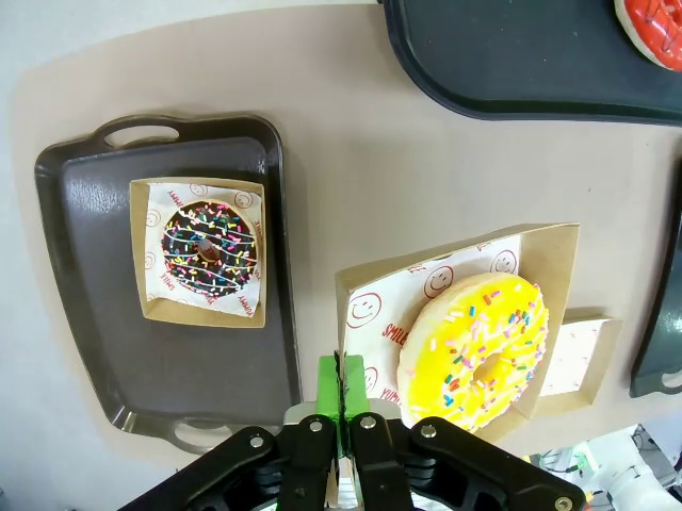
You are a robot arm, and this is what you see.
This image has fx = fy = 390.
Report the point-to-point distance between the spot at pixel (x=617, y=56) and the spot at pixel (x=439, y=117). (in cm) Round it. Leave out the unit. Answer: 24
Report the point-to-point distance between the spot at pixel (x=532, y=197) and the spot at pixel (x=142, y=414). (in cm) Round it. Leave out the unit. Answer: 57
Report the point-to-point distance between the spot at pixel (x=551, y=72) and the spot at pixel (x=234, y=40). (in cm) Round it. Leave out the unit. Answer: 31
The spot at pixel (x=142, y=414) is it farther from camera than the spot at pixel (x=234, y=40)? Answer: yes
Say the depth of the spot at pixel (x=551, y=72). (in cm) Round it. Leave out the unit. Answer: 32
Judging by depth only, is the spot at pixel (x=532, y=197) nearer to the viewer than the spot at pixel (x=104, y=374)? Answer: yes
